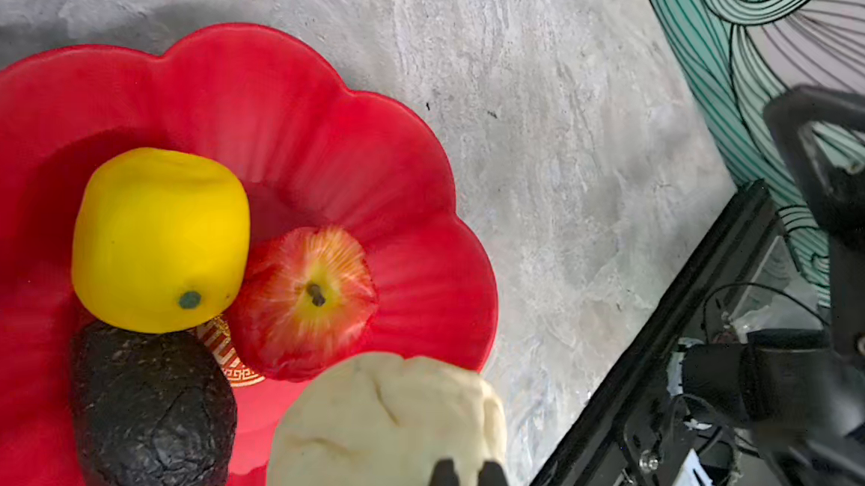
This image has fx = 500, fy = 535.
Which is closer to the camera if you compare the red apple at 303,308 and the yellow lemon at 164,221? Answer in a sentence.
In the comparison between the red apple at 303,308 and the yellow lemon at 164,221, the closer to the camera is the yellow lemon.
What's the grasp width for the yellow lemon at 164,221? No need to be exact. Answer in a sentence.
Side to side, the width of the yellow lemon at 164,221 is about 62 millimeters.
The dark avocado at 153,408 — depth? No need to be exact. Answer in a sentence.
Seen from the camera, the dark avocado at 153,408 lies at a depth of 187 millimeters.
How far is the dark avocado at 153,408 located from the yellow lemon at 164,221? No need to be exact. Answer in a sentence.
As the crow flies, the dark avocado at 153,408 to the yellow lemon at 164,221 is 65 millimeters.
